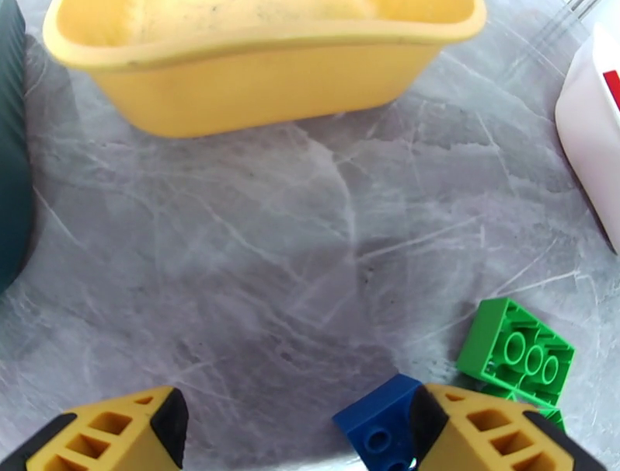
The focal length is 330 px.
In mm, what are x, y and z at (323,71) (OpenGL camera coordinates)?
(4, 50, -90)

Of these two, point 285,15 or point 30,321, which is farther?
point 285,15

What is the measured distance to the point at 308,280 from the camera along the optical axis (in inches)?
4.69

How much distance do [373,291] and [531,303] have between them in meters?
0.092

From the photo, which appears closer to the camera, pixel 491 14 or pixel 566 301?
pixel 566 301

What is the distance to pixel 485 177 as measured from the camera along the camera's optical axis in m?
0.144

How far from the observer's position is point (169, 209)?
116 millimetres

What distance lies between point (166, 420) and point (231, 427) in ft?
0.122

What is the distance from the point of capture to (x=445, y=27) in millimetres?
75

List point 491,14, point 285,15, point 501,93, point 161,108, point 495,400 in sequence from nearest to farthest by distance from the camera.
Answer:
point 495,400
point 161,108
point 285,15
point 501,93
point 491,14

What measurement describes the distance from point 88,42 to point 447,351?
0.189 metres

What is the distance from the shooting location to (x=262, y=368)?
11.0 centimetres

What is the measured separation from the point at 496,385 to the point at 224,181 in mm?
140

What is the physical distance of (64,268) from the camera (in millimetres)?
103

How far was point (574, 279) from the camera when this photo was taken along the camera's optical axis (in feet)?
0.473

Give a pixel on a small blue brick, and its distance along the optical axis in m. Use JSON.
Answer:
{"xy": [379, 430], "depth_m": 0.092}

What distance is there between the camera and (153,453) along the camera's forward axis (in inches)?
2.40

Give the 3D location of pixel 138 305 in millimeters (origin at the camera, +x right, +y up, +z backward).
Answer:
(-63, -25, -107)
